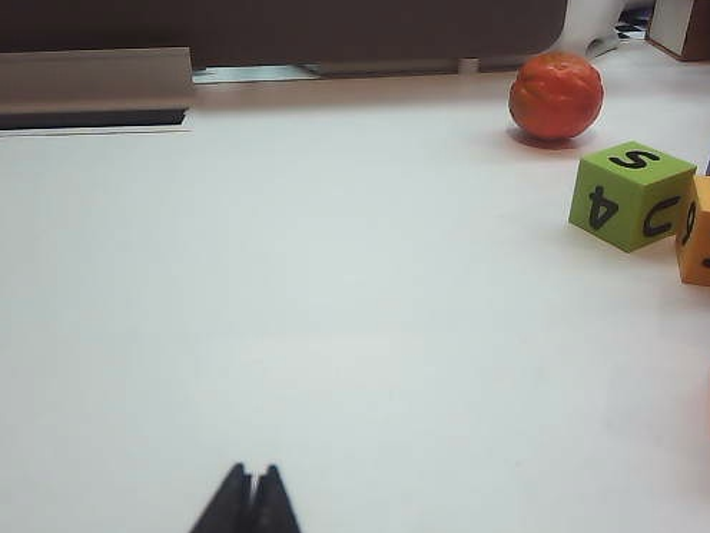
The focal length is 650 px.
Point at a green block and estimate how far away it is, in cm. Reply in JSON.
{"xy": [631, 189], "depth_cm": 41.3}
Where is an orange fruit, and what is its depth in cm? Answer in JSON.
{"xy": [556, 93], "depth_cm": 54.8}
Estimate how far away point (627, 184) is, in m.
0.415
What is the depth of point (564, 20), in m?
0.755
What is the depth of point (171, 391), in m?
0.330
